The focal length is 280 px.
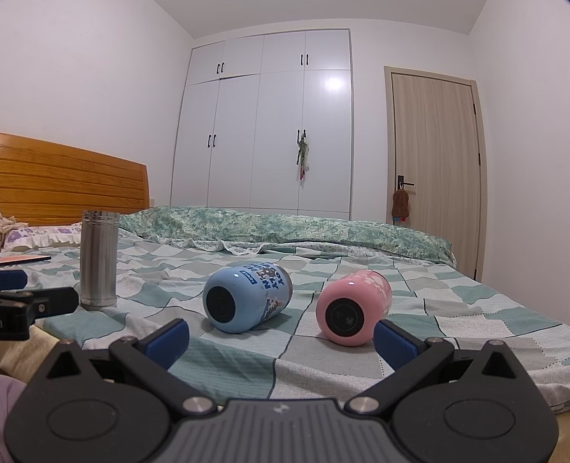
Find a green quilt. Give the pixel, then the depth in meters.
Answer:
(282,227), 1.243 meters

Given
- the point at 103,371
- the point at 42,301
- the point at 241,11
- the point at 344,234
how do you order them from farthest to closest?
the point at 241,11 > the point at 344,234 > the point at 42,301 > the point at 103,371

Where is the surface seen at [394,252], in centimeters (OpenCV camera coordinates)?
(43.8, 8.0, 107.4)

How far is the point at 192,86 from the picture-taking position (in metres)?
2.66

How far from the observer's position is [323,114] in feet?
7.71

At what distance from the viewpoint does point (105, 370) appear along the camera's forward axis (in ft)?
0.23

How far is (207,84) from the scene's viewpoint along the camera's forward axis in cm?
262.1

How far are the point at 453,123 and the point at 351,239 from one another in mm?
1857

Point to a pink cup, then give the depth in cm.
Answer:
[352,307], 30.1 cm

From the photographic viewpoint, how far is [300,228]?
1.22 m

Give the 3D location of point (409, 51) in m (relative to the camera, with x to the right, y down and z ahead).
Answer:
(1.189, -1.762, 2.146)

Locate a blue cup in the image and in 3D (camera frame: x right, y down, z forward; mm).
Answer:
(246, 300), at (-45, 79, 322)

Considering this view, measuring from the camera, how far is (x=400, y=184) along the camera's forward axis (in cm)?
220.6

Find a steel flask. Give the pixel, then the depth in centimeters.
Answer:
(99,260), 35.3 centimeters

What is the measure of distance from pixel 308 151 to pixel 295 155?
4.64 inches

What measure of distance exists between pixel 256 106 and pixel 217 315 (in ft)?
8.27

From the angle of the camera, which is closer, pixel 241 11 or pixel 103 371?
pixel 103 371

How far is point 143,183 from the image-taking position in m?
2.21

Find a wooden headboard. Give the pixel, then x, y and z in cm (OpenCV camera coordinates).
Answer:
(53, 185), at (-141.2, -31.6, 129.7)

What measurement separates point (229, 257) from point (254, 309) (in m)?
0.72

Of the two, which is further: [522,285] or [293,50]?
[293,50]

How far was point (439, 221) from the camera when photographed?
83.79 inches
